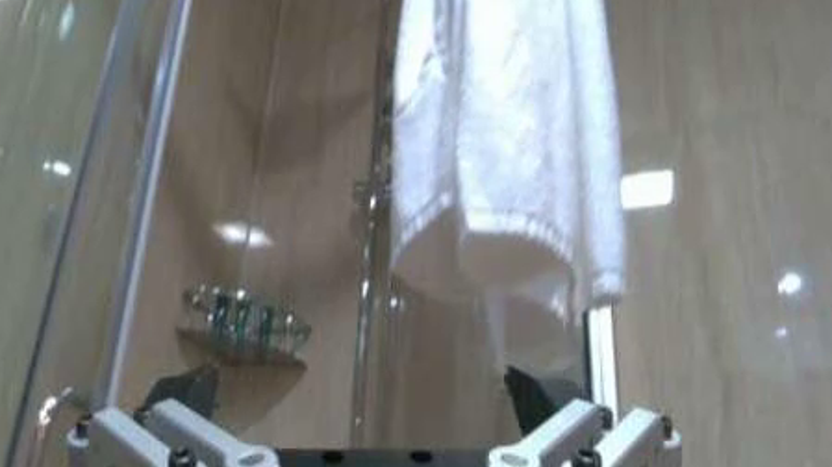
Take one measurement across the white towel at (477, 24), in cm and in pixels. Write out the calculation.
True size ~ 23.5 cm
Endpoints: (401, 24), (605, 24)
Apparent size = 605 - 401 = 204 px
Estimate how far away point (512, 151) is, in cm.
53.5
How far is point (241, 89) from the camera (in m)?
1.63
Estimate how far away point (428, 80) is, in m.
0.71
